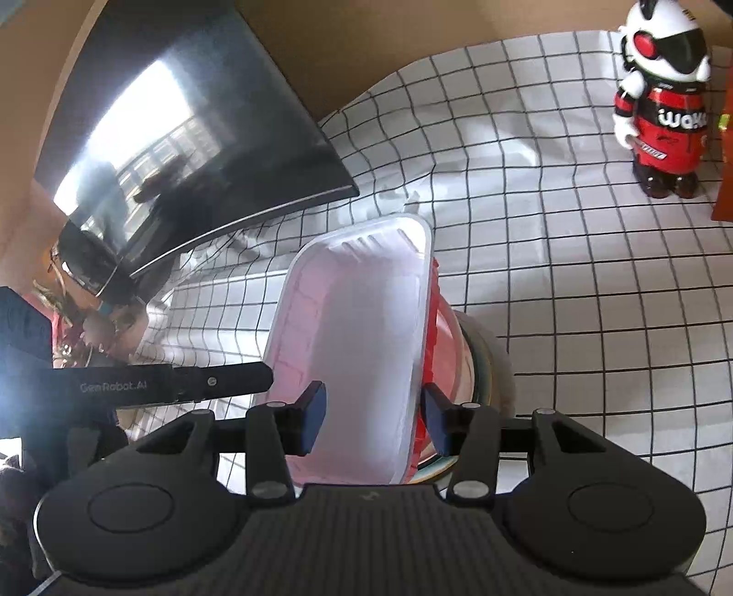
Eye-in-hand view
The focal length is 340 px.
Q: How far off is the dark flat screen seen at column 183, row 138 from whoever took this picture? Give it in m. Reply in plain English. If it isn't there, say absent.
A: 0.361 m or so.
